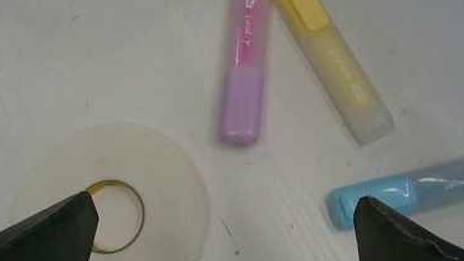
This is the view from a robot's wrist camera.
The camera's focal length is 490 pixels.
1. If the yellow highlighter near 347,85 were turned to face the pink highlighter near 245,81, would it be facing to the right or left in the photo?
left
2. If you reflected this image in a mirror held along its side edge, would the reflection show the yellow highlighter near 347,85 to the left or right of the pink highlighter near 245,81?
left
